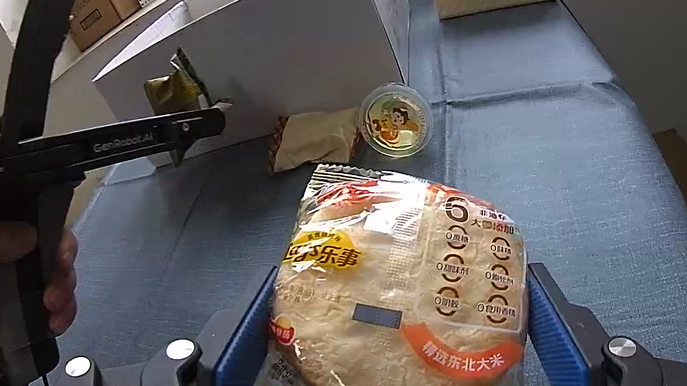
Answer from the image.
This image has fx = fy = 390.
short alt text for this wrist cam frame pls Gripper holding a packaged snack over a table
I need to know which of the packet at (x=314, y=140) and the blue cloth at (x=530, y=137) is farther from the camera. the packet
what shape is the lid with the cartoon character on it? The lid is round.
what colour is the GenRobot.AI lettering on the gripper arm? The lettering is white.
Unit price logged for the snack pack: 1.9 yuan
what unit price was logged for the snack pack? 1.9 yuan
